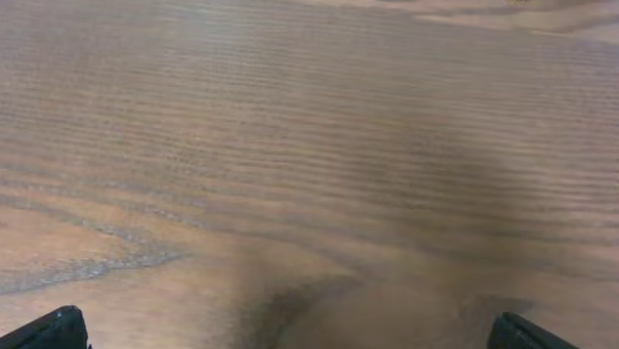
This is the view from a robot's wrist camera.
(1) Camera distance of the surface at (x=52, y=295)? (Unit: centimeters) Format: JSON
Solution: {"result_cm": 16.9}
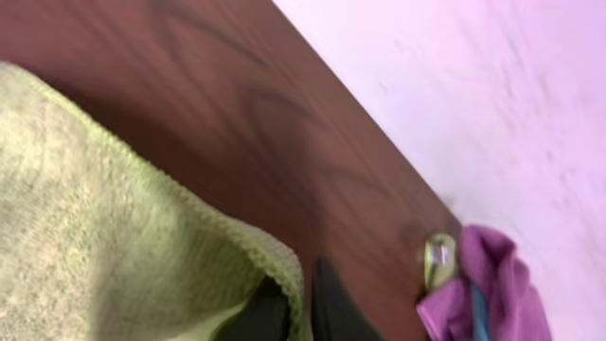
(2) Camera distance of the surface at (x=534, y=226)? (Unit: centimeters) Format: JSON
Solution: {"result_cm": 46.0}
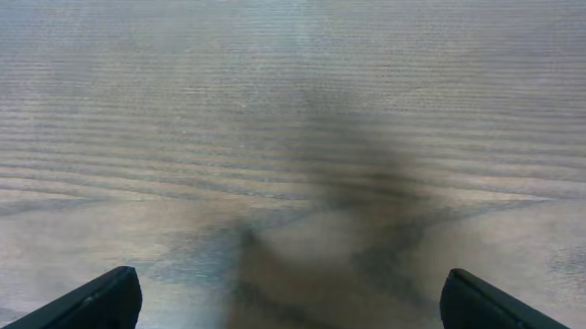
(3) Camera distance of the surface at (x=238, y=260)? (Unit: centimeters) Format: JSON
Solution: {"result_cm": 17.5}
